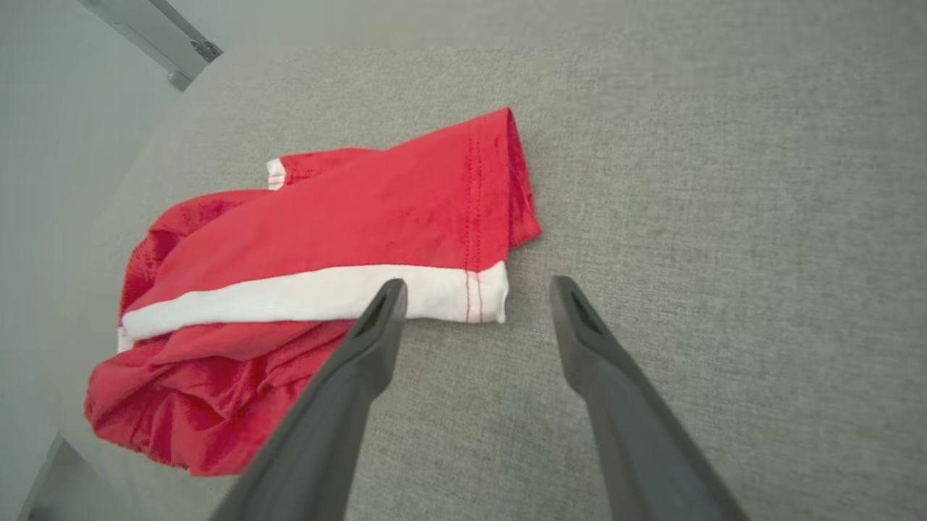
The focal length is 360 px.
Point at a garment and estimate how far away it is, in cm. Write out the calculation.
Position in the image: (262, 265)
Edges: (84, 409), (524, 158)
Size in pixels = √((524 - 84)² + (409 - 158)²) = 507 px
Physical size ≈ 25.7 cm
Distance from the camera = focal length × physical size / size in pixels = 360 × 25.7 / 507 = 18.2 cm
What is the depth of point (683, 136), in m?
0.159
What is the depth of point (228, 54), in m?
0.449
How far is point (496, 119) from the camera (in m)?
0.168
